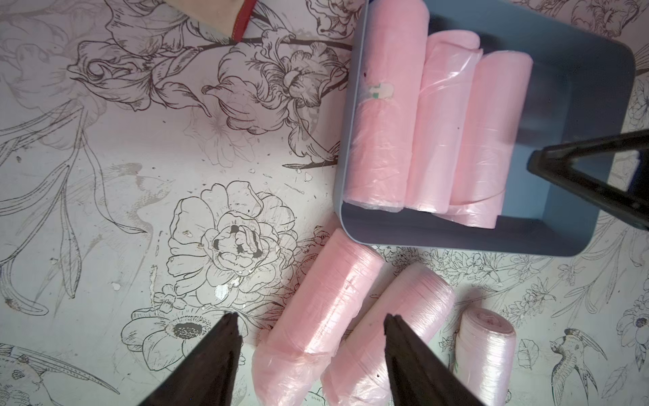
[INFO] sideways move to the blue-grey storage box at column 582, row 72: 27.4 cm right.
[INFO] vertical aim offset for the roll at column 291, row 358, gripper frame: 8.8 cm down.
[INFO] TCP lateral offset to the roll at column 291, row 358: 1.7 cm left.
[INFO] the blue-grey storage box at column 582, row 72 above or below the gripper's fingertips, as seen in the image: Above.
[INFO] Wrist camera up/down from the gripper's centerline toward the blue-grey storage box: Up.
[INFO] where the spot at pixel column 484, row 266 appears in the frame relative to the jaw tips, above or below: Above.
